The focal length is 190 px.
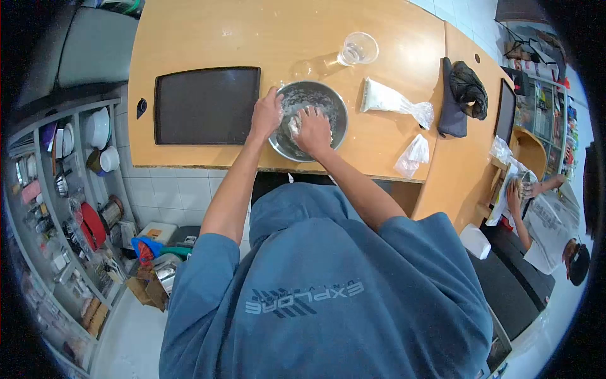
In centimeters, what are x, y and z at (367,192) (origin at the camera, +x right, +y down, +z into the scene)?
(12.5, 0.3, 36.6)

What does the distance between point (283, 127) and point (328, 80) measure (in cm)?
19.8

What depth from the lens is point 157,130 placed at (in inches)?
19.29

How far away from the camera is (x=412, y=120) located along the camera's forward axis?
0.565m

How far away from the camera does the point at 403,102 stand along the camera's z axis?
51.1 centimetres

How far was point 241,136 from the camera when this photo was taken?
517mm

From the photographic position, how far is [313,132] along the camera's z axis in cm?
46.2

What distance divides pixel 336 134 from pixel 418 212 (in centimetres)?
53.9

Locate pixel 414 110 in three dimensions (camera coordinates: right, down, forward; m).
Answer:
(0.351, -0.252, 0.502)

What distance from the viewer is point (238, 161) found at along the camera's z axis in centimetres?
38.9

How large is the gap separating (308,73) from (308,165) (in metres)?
0.291

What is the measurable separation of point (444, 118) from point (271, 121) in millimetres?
601

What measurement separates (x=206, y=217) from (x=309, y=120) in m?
0.328

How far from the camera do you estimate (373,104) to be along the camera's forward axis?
1.660 feet

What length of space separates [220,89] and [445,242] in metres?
0.634

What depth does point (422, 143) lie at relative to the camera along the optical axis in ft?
1.912

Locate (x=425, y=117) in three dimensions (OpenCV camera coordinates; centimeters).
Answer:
(40.2, -24.2, 50.9)

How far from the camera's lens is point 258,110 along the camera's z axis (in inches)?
17.24
